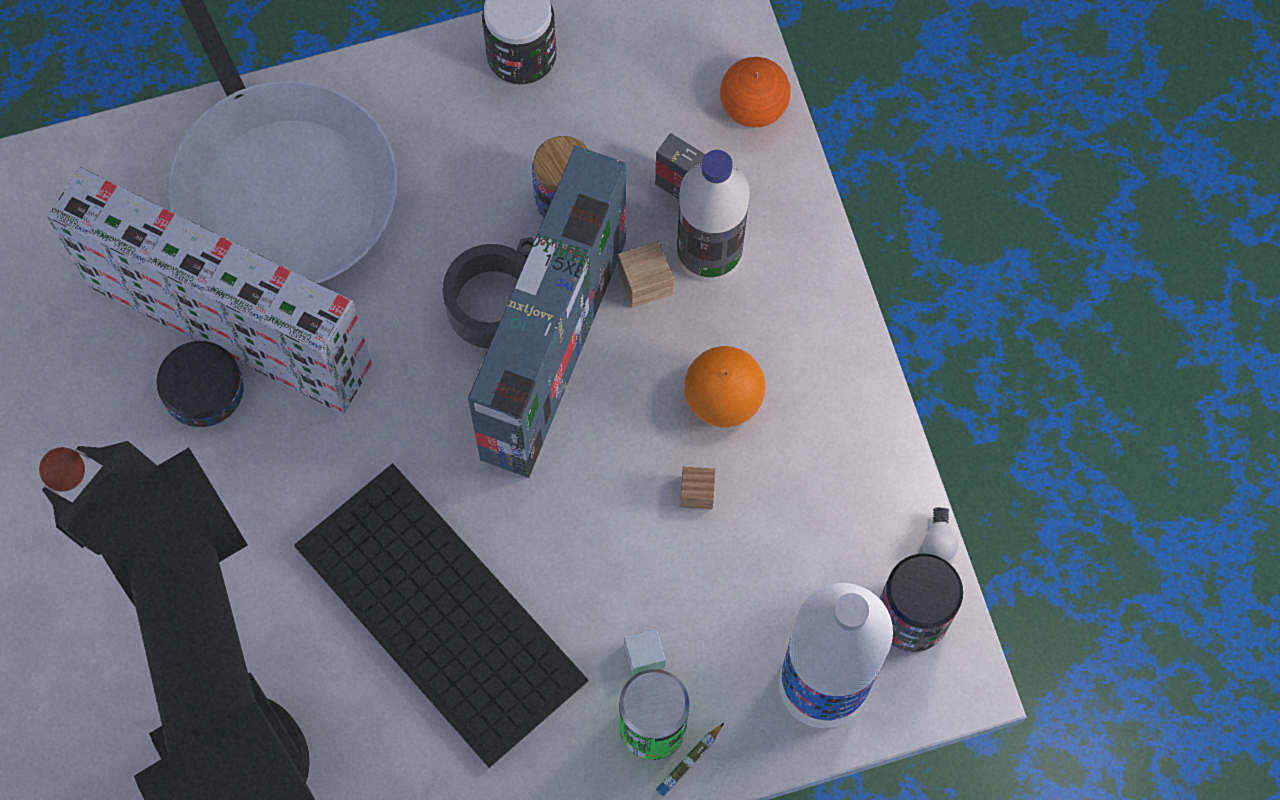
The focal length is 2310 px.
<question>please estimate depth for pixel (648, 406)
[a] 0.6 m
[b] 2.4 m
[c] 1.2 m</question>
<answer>b</answer>
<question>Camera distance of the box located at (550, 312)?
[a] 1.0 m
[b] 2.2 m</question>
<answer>b</answer>
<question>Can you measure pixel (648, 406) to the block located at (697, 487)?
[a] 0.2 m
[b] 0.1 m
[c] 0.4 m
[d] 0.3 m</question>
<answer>b</answer>
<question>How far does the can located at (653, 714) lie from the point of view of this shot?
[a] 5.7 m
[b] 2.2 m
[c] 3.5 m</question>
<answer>b</answer>
